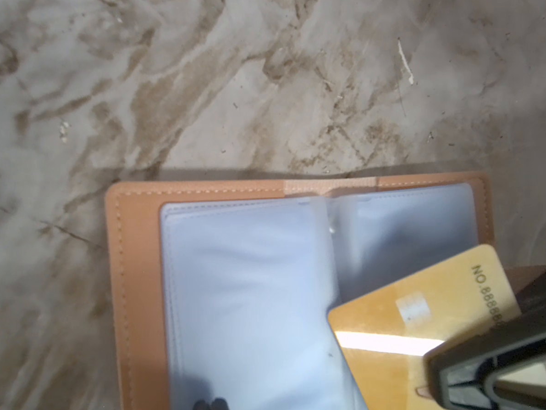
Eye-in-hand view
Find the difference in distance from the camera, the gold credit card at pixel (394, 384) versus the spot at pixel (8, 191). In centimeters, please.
3.5
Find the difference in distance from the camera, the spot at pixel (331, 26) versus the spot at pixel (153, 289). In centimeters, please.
5.5
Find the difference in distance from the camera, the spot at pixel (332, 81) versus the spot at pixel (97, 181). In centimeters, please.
5.0
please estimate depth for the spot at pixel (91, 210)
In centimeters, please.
8.7
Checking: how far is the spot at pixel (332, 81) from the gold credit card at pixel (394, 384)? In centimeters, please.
11.0
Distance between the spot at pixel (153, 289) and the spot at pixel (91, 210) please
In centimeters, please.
3.0
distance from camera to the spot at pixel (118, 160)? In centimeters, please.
9.4
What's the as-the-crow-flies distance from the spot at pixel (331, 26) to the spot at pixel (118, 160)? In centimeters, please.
10.2
